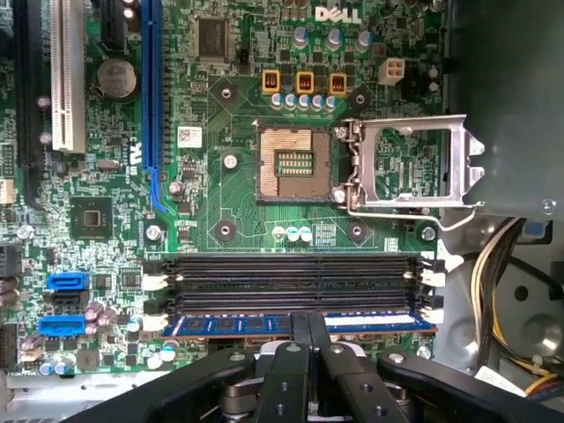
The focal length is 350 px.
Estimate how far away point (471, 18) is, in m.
0.19
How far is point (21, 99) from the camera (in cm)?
17.3
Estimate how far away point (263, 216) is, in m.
0.20
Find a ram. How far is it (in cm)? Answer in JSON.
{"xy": [369, 323], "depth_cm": 17.6}
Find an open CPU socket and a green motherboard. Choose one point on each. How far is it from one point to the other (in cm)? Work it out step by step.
Open CPU socket: pixel (293, 163), depth: about 19.5 cm
Green motherboard: pixel (219, 211), depth: about 19.4 cm
Difference across the image: about 4.9 cm
Depth difference = 19.5 - 19.4 = 0.1 cm
Straight-line distance = sqrt(difference across the image^2 + depth difference^2) = sqrt(4.9^2 + 0.1^2) = 4.9 cm
